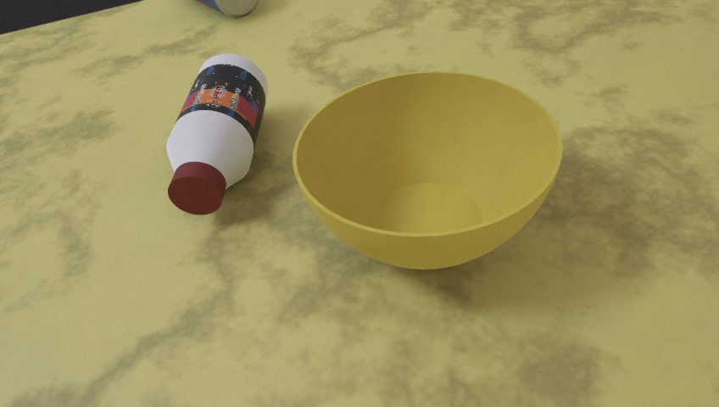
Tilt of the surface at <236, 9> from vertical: 1°
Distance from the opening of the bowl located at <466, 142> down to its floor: 57 mm
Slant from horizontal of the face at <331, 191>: 58°
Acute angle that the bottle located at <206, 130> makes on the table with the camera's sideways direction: 90°
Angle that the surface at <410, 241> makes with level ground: 85°
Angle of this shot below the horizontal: 44°
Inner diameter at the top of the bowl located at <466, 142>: 123 mm
